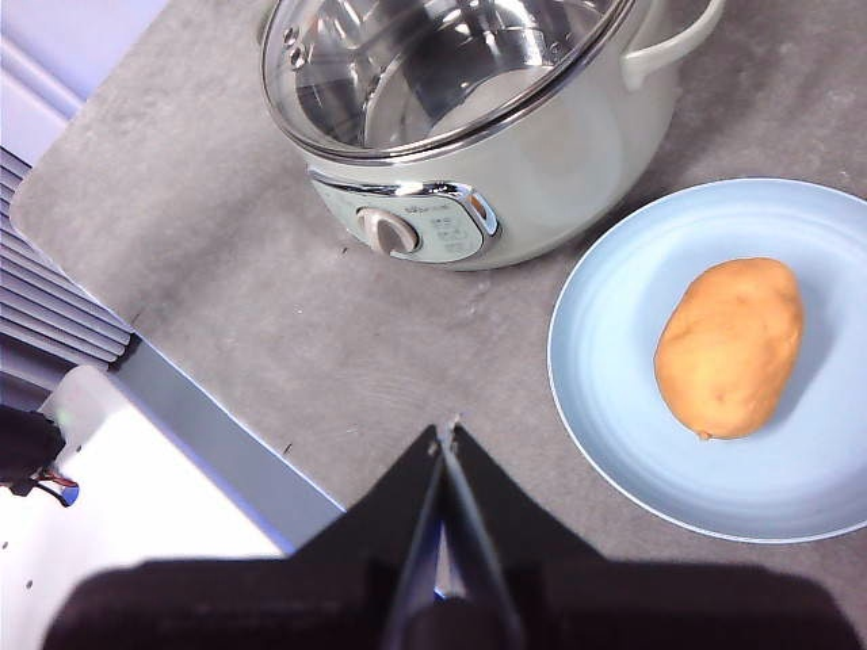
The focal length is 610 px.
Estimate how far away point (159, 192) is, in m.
0.614
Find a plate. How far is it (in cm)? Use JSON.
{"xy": [610, 393], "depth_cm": 35.5}
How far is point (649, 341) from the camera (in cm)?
35.9
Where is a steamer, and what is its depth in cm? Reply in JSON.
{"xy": [529, 163], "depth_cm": 31.9}
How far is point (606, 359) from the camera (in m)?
0.364
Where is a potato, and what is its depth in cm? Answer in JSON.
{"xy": [730, 347], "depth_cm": 28.6}
